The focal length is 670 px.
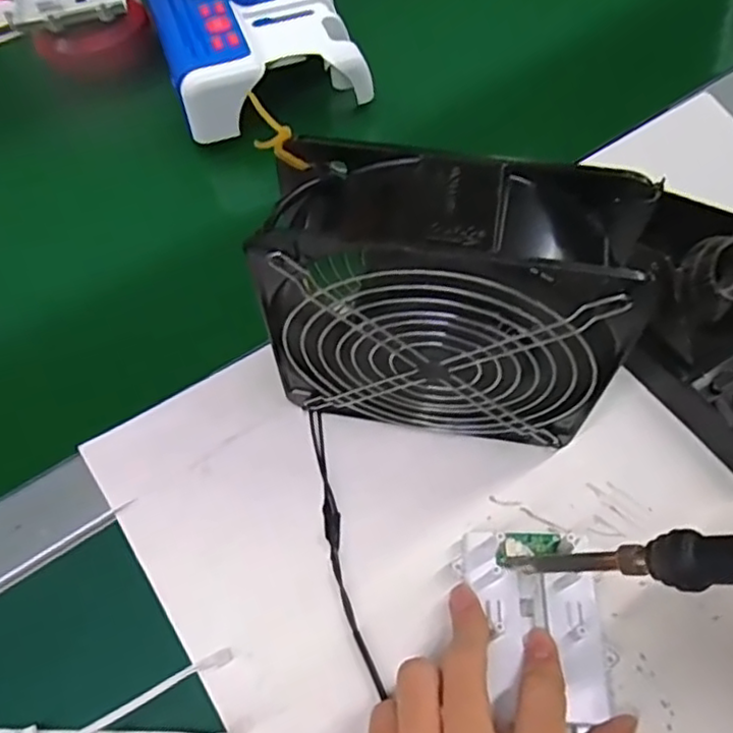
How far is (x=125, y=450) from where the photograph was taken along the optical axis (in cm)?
35.0

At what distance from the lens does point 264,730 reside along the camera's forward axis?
29.1 cm

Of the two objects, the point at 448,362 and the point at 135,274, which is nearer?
the point at 448,362

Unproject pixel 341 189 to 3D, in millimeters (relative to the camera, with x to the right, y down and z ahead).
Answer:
(-10, -73, 278)

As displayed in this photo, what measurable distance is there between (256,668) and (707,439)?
252 millimetres

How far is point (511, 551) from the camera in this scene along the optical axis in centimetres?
31.5

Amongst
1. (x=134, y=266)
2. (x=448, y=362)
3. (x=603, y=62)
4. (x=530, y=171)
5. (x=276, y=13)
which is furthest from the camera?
(x=603, y=62)

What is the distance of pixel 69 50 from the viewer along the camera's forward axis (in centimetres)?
50.4

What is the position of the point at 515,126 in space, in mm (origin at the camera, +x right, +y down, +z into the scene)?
(236, -379, 1061)

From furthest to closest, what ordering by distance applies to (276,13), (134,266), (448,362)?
(134,266) → (276,13) → (448,362)

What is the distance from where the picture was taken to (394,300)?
10.33 inches

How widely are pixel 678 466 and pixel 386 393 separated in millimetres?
160

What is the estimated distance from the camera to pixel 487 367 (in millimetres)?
290

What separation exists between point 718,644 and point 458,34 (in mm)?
935

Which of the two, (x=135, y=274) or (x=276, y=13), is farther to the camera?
(x=135, y=274)

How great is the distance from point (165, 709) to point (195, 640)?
30mm

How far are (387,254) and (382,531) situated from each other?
154mm

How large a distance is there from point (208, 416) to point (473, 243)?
0.191m

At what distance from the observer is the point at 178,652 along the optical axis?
310mm

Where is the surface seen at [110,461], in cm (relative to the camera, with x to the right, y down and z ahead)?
(-13.3, 4.9, 34.8)

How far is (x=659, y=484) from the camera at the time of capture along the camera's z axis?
13.62 inches

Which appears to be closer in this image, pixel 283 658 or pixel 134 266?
pixel 283 658

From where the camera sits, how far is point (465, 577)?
0.315m
